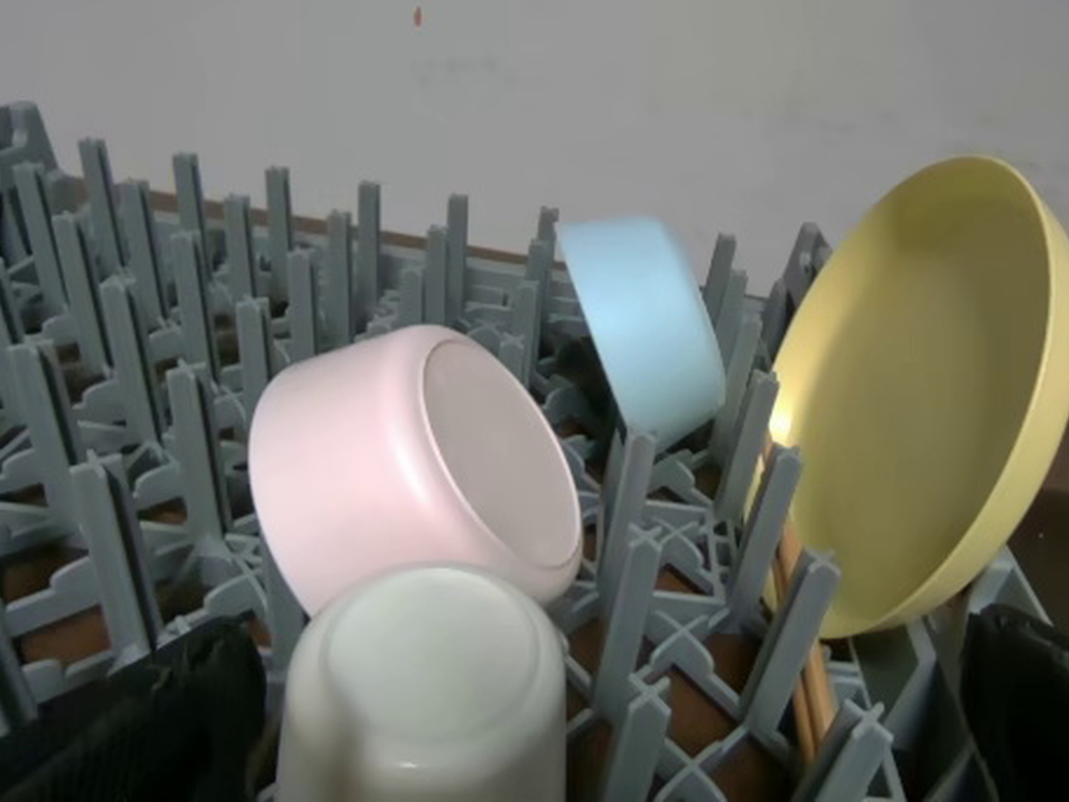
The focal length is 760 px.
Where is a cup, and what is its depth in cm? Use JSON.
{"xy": [424, 686], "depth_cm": 15.4}
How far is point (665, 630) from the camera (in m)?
0.289
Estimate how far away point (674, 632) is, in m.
0.286
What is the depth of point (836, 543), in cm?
30.2
